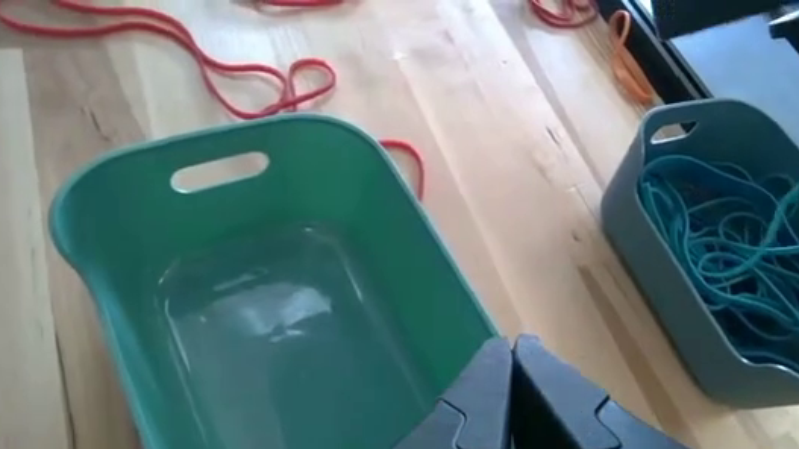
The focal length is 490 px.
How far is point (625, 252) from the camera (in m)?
0.260
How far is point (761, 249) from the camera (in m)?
0.247
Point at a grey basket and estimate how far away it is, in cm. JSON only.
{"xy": [734, 135], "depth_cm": 27.6}
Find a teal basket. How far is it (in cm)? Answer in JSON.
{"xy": [296, 320], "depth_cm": 20.0}
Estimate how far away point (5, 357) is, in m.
0.168
